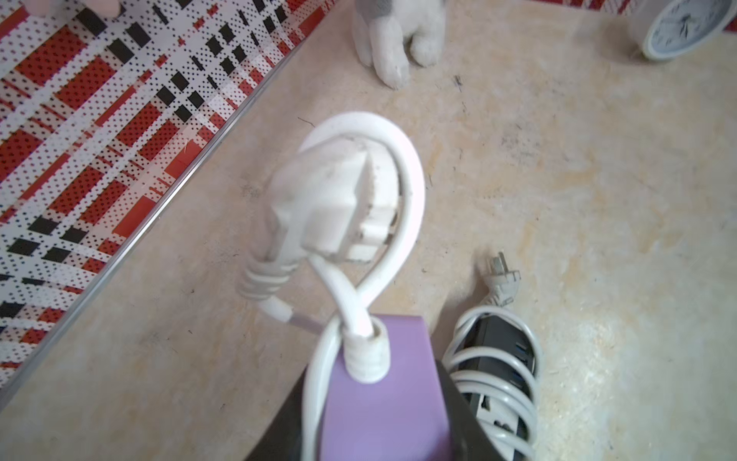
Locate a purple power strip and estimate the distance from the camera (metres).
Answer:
(383, 400), 0.067 metres

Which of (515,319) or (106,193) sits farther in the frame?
(106,193)

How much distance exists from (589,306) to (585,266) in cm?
4.0

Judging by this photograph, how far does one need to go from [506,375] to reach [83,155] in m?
0.551

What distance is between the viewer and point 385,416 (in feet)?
0.209

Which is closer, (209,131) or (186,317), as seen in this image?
(186,317)

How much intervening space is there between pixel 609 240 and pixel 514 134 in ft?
0.531

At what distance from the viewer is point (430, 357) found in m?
0.077

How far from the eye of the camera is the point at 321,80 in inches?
17.72

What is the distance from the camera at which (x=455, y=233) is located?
31.4cm

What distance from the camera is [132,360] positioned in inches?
12.67

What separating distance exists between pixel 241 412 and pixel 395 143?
333 millimetres

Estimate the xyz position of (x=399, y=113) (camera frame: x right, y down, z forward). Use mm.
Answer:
(41, -164, 395)

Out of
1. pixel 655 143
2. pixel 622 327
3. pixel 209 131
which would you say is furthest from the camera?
pixel 209 131

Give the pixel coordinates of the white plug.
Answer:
[331, 199]

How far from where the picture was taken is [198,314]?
0.330 m

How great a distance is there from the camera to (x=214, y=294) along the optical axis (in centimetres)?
33.6

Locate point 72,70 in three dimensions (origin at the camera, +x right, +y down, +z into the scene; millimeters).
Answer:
(-355, -174, 305)

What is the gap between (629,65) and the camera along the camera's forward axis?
0.360 metres
